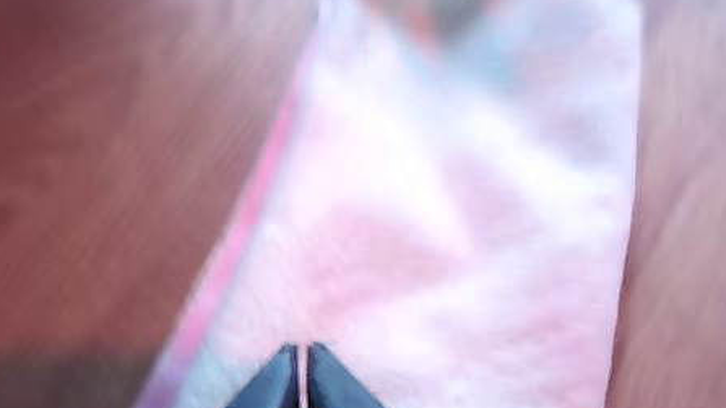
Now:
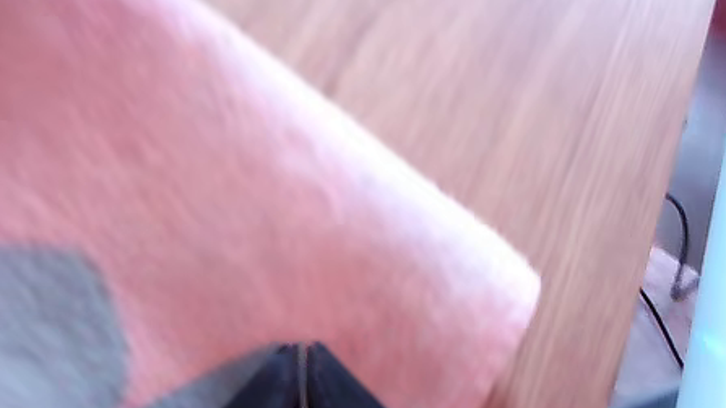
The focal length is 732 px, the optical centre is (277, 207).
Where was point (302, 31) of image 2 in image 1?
[632, 193]
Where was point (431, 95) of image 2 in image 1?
out of view
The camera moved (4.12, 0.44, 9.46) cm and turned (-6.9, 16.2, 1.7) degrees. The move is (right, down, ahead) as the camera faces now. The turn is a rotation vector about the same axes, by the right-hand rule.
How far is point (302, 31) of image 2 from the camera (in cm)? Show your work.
Match in image 1: (632, 193)
Lens distortion: small
With the camera's turn undone = (632, 193) rotated by (6.9, -16.2, -1.7) degrees = (402, 102)
Shift in x = 402 − 302 = 100 px
Pixels from centre = 402 − 277 = 125 px
Depth = (focal length × move right − pixels from centre × move ahead) / shift = (732 × 4.12 − 125 × 9.46) / 100 = (3015.84 − 1182.5) / 100 = 1833.34 / 100 = 18.3 cm
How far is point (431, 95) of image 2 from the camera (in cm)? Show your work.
Match in image 1: out of view, so can't triangulate
Depth by eye ≈ 19.3 cm
